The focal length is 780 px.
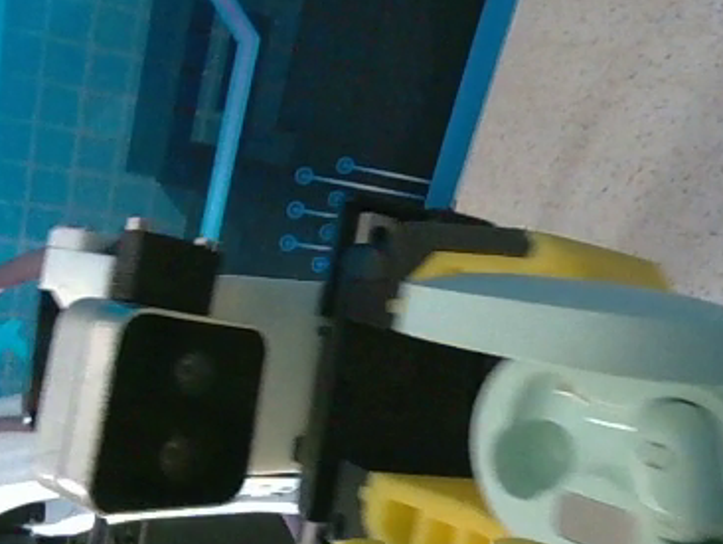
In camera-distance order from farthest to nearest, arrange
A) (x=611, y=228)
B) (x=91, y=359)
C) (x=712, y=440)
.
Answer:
(x=611, y=228), (x=91, y=359), (x=712, y=440)

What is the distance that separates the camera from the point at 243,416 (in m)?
0.18

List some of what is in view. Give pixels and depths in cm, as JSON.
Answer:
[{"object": "open case", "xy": [641, 469], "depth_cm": 11.8}]

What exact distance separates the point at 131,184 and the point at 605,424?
67.5 centimetres

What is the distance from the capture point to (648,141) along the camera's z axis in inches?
19.75

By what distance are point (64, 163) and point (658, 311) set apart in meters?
0.70

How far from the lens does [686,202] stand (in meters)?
0.46

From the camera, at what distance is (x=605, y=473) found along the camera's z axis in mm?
127

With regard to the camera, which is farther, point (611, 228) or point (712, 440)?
point (611, 228)

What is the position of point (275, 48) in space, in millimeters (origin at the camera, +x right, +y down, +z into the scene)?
(-78, -207, 730)

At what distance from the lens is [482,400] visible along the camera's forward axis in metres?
0.15

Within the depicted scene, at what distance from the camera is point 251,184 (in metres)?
0.78

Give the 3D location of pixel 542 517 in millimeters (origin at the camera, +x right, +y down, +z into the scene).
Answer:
(32, 44, 135)

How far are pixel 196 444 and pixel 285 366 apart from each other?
4.0 cm

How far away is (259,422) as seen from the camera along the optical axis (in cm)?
19.8

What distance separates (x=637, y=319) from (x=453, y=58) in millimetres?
725

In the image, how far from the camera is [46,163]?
715 millimetres

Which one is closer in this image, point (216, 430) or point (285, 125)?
point (216, 430)
